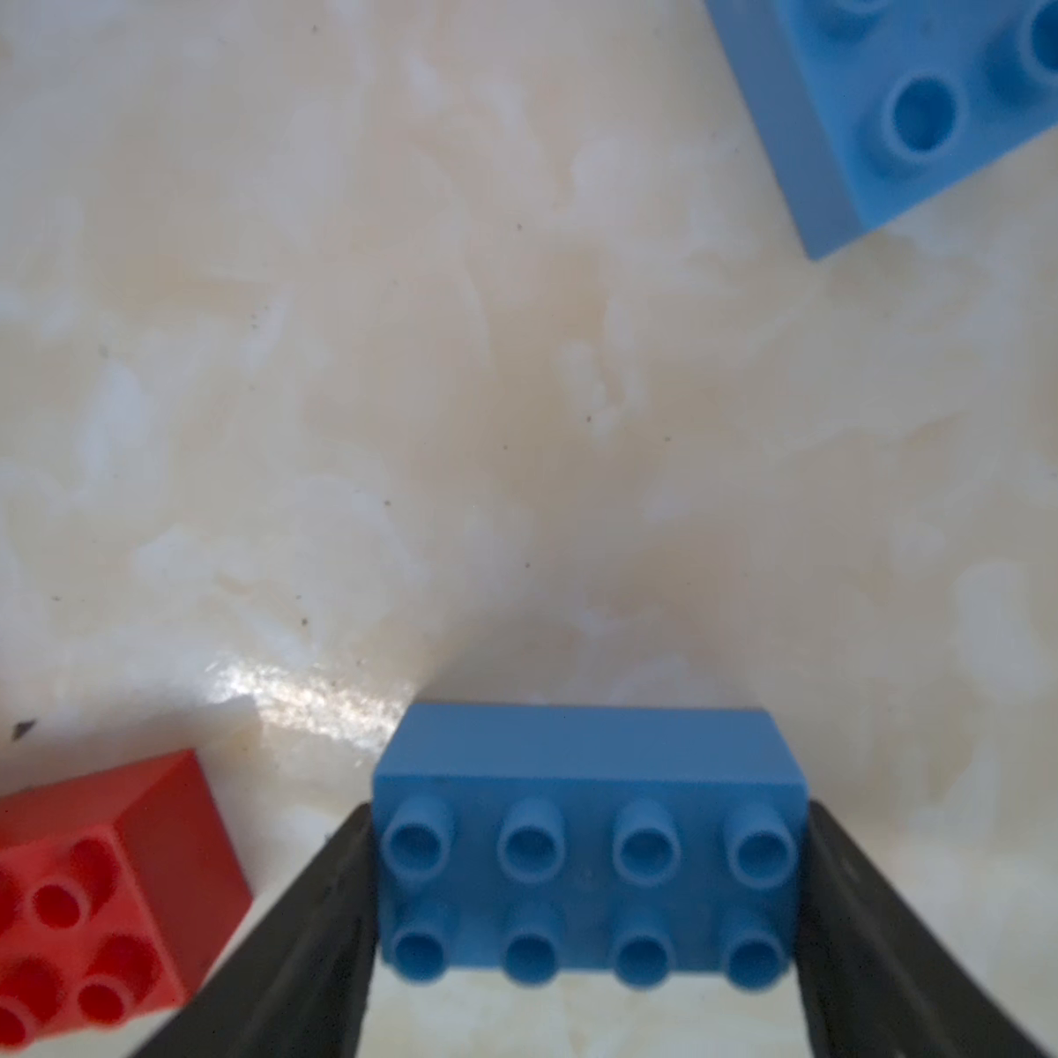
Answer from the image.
Prompt: How much does the blue lego brick at (591, 839) measure along its longest side?
1: 5.8 cm
2: 3.2 cm
Response: 1

